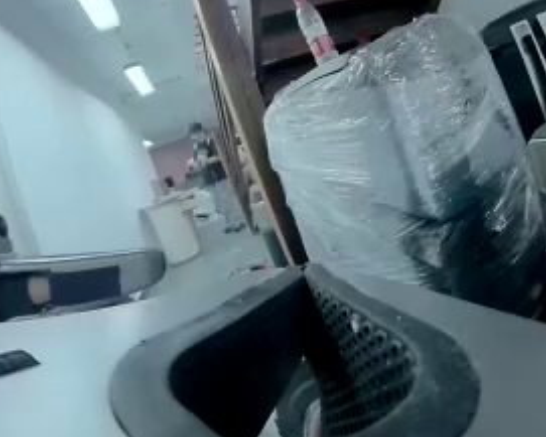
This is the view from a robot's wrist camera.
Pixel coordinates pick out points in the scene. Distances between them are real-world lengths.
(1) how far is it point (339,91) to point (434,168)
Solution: 25.1 centimeters.
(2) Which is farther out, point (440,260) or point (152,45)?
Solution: Point (152,45).
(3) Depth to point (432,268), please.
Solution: 59.5 centimeters.
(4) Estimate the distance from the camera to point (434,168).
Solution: 55.6 centimeters.
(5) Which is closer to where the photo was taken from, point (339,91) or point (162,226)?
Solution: Point (339,91).
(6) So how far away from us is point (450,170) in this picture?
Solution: 54.8 centimeters.
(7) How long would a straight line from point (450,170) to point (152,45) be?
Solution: 342.3 centimeters.
